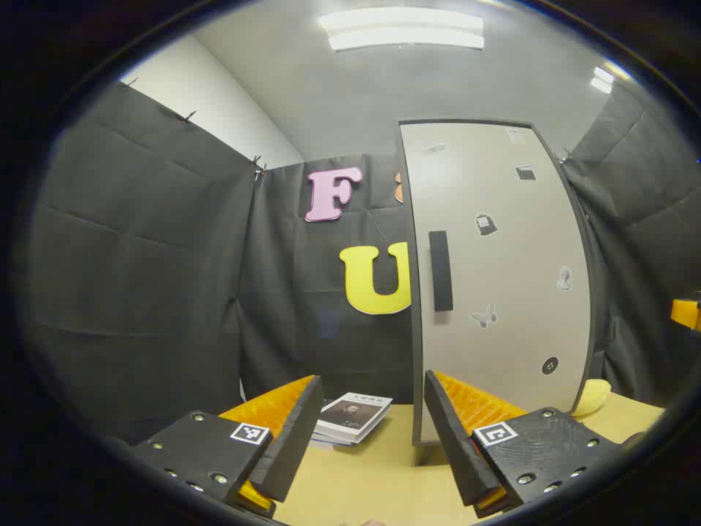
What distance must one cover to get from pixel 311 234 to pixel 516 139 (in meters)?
0.984

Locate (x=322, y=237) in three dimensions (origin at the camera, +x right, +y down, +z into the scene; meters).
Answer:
(-0.139, -0.144, 1.129)

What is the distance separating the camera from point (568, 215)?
32.5 centimetres

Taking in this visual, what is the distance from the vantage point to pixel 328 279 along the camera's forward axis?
105.3 centimetres

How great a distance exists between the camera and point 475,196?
15.81 inches

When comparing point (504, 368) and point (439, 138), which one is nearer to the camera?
point (504, 368)

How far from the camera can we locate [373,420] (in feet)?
1.776

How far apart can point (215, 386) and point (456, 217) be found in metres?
1.125

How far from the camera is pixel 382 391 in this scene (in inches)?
33.98

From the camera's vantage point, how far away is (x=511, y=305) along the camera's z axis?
1.109 feet

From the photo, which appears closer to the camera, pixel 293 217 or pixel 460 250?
pixel 460 250

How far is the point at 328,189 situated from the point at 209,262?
0.741 metres

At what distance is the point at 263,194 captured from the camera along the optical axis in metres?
1.256

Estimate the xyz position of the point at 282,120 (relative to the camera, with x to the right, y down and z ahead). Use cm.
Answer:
(-81.3, -181.1, 208.0)

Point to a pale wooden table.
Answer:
[382,475]

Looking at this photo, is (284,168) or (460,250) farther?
(284,168)

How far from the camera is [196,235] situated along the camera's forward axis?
88.2 centimetres

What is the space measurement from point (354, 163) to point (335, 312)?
93.1 cm
